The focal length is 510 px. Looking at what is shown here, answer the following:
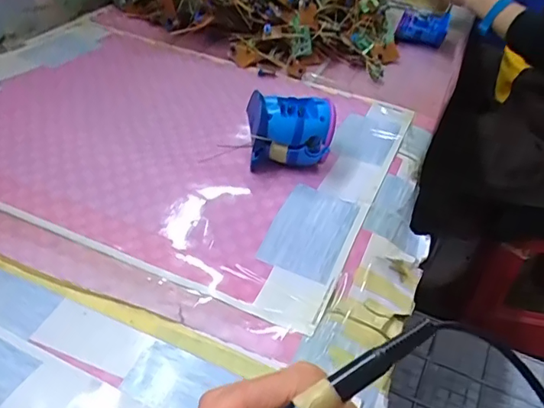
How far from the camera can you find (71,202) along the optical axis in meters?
0.500

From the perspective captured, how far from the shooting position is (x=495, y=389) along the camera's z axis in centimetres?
91.9

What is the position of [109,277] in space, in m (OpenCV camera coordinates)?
(-0.138, 0.063, 0.438)

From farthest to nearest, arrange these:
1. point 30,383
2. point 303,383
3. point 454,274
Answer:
point 454,274, point 30,383, point 303,383

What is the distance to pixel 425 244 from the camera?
20.21 inches

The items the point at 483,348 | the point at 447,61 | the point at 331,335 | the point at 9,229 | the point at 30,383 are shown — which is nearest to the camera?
the point at 30,383

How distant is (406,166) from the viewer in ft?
1.917

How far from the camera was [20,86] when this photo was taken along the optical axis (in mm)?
623

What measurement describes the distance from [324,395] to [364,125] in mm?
462

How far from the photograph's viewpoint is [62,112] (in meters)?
0.590

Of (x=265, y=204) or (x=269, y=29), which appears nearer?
(x=265, y=204)

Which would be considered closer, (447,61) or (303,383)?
(303,383)

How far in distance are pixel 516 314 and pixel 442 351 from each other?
0.313 m

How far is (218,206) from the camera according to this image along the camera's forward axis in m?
0.492

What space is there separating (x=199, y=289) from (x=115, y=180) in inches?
6.03

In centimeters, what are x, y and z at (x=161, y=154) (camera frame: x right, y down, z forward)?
(-11.8, -5.3, 54.9)

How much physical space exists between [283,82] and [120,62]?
0.229 meters

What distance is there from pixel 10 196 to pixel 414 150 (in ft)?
1.463

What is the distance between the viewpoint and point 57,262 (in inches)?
17.60

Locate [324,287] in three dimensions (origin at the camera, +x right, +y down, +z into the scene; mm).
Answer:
(45, 73, 447)

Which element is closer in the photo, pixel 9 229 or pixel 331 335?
pixel 331 335

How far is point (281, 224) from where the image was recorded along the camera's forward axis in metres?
0.478

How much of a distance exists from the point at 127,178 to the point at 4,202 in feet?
0.387
